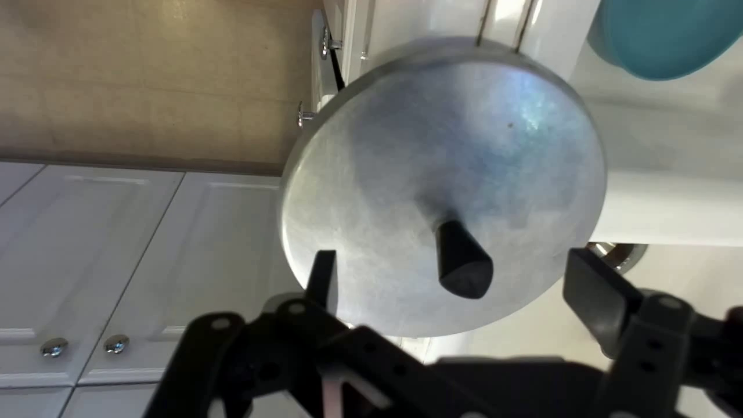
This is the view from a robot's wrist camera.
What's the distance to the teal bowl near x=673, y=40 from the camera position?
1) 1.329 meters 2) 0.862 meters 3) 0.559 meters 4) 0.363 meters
4) 0.363 meters
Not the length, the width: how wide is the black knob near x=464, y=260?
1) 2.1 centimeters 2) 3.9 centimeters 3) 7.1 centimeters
1) 2.1 centimeters
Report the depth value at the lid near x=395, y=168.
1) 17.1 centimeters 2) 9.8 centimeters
1) 17.1 centimeters
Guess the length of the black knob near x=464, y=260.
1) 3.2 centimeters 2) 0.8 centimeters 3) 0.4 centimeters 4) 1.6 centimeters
1) 3.2 centimeters
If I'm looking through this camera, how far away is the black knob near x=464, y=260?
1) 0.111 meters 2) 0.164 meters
2) 0.164 meters
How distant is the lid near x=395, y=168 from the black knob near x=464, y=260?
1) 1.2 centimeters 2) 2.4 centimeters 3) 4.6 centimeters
3) 4.6 centimeters
